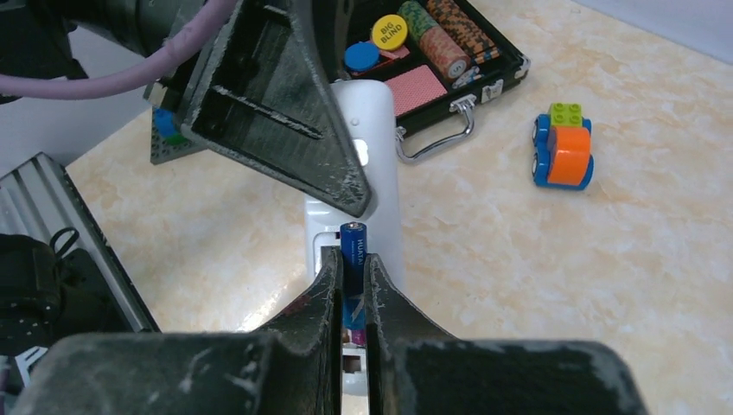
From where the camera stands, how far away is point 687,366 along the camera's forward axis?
322 millimetres

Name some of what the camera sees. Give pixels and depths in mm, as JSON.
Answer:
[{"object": "open black case", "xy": [474, 86], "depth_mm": 448}, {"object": "blue battery", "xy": [353, 246], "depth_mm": 141}, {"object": "white remote control", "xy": [373, 165], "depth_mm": 161}]

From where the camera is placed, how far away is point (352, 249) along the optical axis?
14.1 cm

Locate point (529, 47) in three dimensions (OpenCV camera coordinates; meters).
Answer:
(0.226, -0.227, 0.516)

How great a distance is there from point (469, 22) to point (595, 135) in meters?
0.219

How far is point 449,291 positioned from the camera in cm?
38.2

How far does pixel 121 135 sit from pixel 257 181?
0.252 meters

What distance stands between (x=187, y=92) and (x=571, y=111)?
40.2cm

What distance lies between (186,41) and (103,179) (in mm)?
509

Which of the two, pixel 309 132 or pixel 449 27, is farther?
pixel 449 27

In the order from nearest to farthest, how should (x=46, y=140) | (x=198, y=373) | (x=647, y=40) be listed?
(x=198, y=373) < (x=647, y=40) < (x=46, y=140)

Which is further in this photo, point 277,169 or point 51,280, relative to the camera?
point 51,280

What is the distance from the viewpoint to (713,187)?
0.390m

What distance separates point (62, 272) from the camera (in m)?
0.445

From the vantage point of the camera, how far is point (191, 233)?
45.9 cm

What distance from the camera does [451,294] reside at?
380 mm

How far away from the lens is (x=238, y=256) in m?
0.436

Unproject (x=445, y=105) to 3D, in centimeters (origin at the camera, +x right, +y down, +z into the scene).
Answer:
(9.4, -12.6, 44.7)
